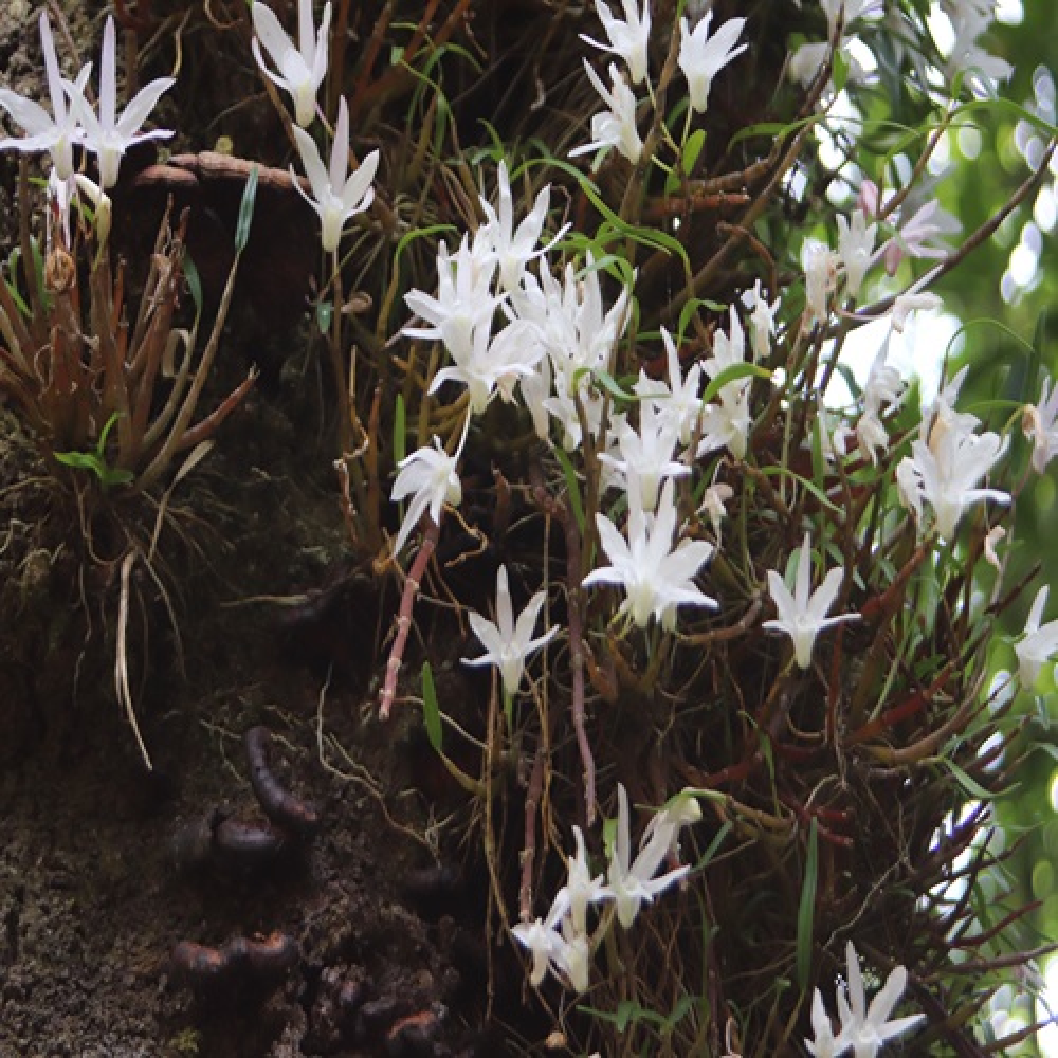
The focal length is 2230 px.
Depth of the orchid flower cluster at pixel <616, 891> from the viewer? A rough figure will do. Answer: 23 inches
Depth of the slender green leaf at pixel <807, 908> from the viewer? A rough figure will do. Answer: 25 inches
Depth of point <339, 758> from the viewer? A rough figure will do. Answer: 26 inches
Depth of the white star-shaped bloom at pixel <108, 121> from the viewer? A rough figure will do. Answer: 24 inches
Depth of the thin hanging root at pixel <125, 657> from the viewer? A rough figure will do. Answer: 26 inches
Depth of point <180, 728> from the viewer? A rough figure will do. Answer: 26 inches
